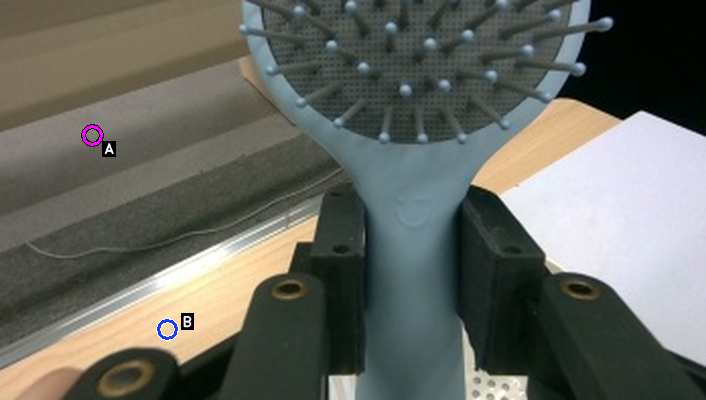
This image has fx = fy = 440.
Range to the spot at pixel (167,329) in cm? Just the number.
34.8
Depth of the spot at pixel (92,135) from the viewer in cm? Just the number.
182.4
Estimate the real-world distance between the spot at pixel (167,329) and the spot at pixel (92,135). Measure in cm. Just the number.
177.6
